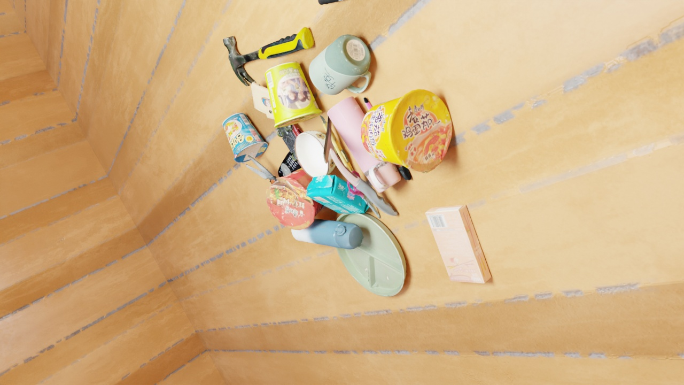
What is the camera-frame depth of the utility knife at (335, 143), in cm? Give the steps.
Edge pixels: (324, 117), (350, 171)
True size across the line of sight ≈ 13.3 cm
Size in pixels = √((350 − 324)² + (171 − 117)²) = 60 px
Focal length ≈ 490 px
Depth = focal length × true size / size in pixels = 490 × 13.3 / 60 = 108.6 cm
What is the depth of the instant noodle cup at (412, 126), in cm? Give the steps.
Edge pixels: (360, 131), (453, 131)
True size across the line of sight ≈ 16.5 cm
Size in pixels = 453 − 360 = 93 px
Depth = focal length × true size / size in pixels = 490 × 16.5 / 93 = 86.9 cm
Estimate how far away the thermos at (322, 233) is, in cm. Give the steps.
Edge pixels: (292, 229), (362, 241)
True size across the line of sight ≈ 17.4 cm
Size in pixels = √((362 − 292)² + (241 − 229)²) = 71 px
Depth = focal length × true size / size in pixels = 490 × 17.4 / 71 = 120.1 cm
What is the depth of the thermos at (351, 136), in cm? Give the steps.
Edge pixels: (338, 102), (389, 188)
True size across the line of sight ≈ 20.2 cm
Size in pixels = √((389 − 338)² + (188 − 102)²) = 100 px
Depth = focal length × true size / size in pixels = 490 × 20.2 / 100 = 99.0 cm
